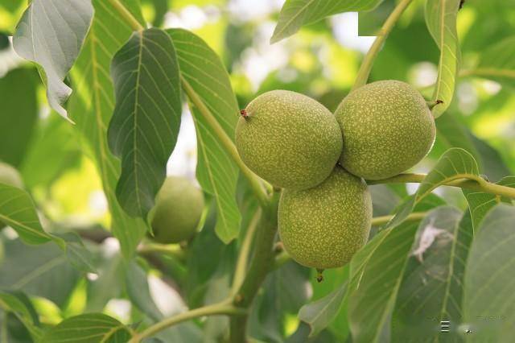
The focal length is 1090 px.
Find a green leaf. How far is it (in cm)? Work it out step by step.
Location: (226, 116)
Edges: (191, 32), (232, 238)
Apparent size = √((232 − 191)² + (238 − 32)²) = 210 px
Real size ≈ 10.8 cm
Depth = focal length × real size ÷ apparent size = 1090 × 10.8 ÷ 210 = 56.1 cm
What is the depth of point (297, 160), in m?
0.487
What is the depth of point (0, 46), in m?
0.717
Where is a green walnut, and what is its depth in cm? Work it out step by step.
Location: (289, 139)
Edges: (241, 115), (335, 163)
Apparent size = √((335 − 241)² + (163 − 115)²) = 106 px
Real size ≈ 4.8 cm
Depth = focal length × real size ÷ apparent size = 1090 × 4.8 ÷ 106 = 49.4 cm
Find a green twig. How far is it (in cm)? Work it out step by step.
Location: (227, 144)
Edges: (180, 76), (267, 205)
Apparent size = √((267 − 180)² + (205 − 76)²) = 156 px
Real size ≈ 7.6 cm
Depth = focal length × real size ÷ apparent size = 1090 × 7.6 ÷ 156 = 53.1 cm
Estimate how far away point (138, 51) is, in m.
0.528
